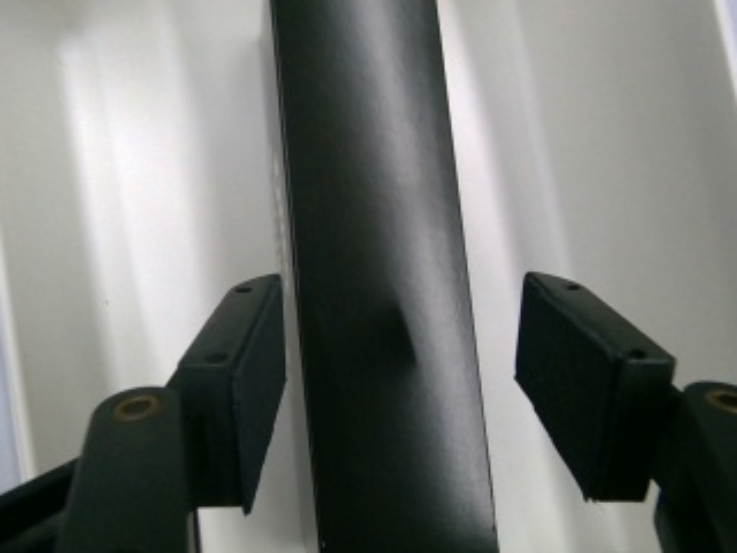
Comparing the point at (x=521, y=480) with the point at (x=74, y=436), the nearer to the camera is the point at (x=74, y=436).
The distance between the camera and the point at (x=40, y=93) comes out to 0.16 m.
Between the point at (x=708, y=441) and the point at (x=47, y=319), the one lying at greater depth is the point at (x=47, y=319).
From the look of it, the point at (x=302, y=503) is 0.18 m from the camera.
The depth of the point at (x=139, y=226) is 0.17 m.
